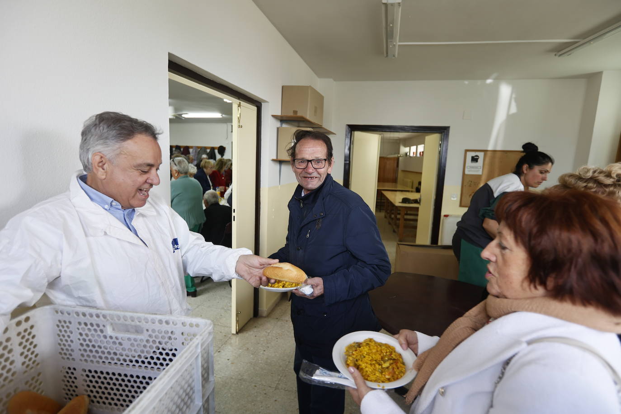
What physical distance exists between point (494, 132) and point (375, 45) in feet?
8.18

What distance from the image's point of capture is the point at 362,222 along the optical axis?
4.97ft

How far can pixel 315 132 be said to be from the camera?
1.76 m

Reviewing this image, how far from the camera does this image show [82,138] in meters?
1.03

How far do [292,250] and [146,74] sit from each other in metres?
1.15

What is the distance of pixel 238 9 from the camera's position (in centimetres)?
238

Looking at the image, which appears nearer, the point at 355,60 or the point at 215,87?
the point at 215,87

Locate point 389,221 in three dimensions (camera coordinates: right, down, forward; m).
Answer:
(2.28, 0.41, 8.98)

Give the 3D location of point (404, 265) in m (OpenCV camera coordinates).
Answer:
(1.13, 0.69, 3.74)

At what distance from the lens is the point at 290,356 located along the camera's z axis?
2715mm

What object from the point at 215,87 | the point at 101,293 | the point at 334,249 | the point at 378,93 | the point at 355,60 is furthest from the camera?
the point at 378,93

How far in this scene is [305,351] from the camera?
5.44 feet

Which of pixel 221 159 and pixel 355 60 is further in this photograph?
pixel 221 159

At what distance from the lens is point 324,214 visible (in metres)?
1.56

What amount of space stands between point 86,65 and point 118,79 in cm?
15

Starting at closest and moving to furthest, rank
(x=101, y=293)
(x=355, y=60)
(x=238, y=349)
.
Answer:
(x=101, y=293) → (x=238, y=349) → (x=355, y=60)

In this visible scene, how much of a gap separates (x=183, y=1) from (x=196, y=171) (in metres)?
3.22

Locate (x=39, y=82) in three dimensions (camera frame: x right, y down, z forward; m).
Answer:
(-0.93, -0.43, 1.07)

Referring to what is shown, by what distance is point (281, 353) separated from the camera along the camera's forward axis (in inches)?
109

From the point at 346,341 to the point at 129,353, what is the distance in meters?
0.84

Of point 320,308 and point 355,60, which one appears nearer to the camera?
point 320,308

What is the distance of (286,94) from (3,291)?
311 centimetres

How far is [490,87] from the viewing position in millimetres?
4652
